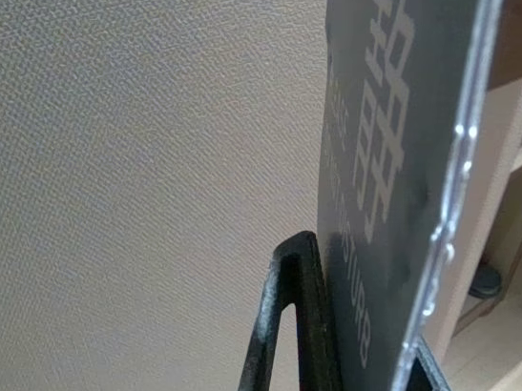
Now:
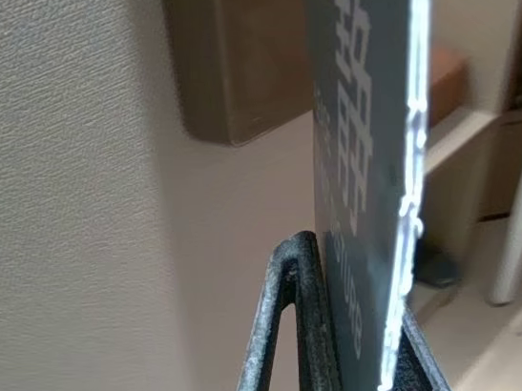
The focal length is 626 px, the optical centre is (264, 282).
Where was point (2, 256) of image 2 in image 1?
[281, 153]
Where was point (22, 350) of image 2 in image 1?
[262, 237]
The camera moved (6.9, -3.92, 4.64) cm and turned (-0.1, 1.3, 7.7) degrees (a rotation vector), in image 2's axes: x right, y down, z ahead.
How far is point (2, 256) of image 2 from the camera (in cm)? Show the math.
Match in image 1: (281, 153)
Lens distortion: small
Corrected for the turn = (281, 153) rotated by (0.1, -1.3, -7.7) degrees = (249, 152)
Shift in x = 249 - 2 = 247 px
Pixels from centre = 249 - 264 = -15 px
Depth = (focal length * move right - pixels from centre * move ahead) / shift = (626 * 6.9 - (-15) * 4.64) / 247 = (4319.4 - (-69.6)) / 247 = 4389 / 247 = 17.8 cm
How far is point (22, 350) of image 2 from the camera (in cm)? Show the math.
Match in image 1: (262, 237)
Lens distortion: small
Corrected for the turn = (262, 237) rotated by (0.1, -1.3, -7.7) degrees = (242, 238)
Shift in x = 242 - 22 = 220 px
Pixels from centre = 242 - 264 = -22 px
Depth = (focal length * move right - pixels from centre * move ahead) / shift = (626 * 6.9 - (-22) * 4.64) / 220 = (4319.4 - (-102.08)) / 220 = 4421.48 / 220 = 20.1 cm
